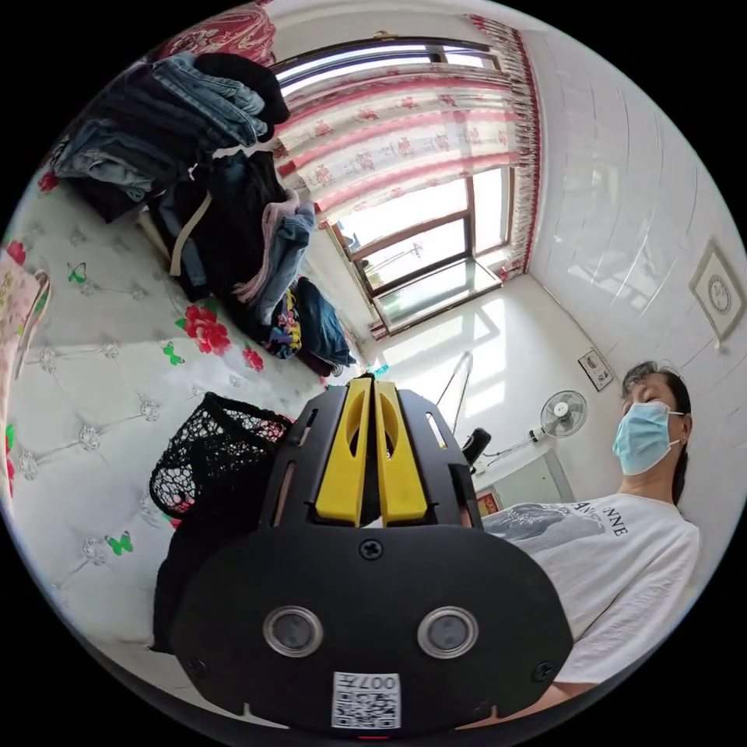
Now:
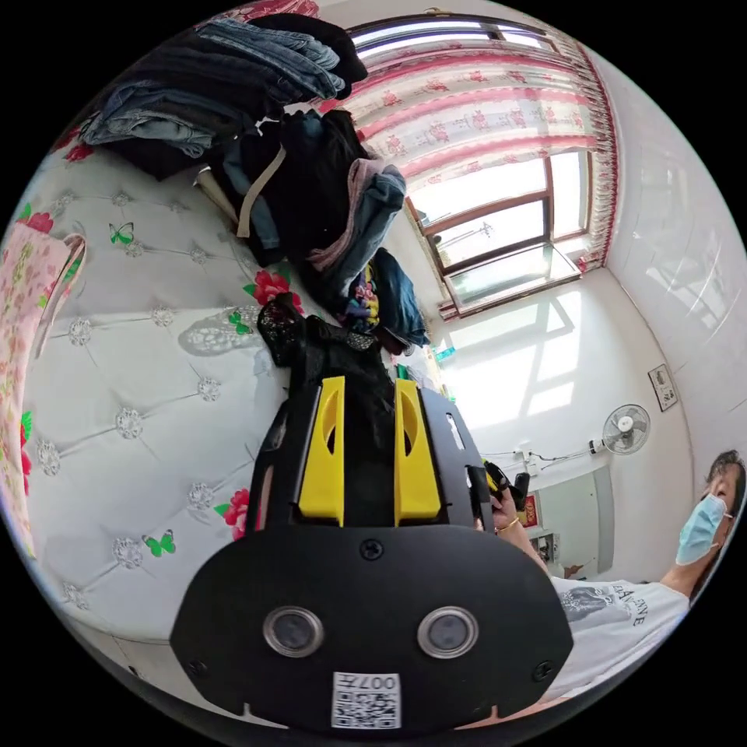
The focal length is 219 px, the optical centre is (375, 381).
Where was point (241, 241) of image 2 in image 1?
[173, 279]
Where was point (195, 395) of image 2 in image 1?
[139, 416]
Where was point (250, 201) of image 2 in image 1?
[181, 243]
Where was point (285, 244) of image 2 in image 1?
[211, 281]
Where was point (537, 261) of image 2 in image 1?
[460, 275]
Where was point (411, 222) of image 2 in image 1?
[337, 249]
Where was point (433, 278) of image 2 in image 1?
[362, 300]
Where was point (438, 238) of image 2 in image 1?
[365, 262]
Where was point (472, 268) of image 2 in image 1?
[399, 288]
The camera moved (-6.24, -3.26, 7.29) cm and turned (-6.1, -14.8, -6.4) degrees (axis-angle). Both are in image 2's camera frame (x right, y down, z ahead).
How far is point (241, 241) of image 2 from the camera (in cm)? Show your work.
In image 1: (173, 279)
Lens distortion: too large to triangulate
Estimated depth ≈ 41.2 cm
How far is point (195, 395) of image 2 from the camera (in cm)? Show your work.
In image 1: (139, 416)
Lens distortion: too large to triangulate
Estimated depth ≈ 25.8 cm
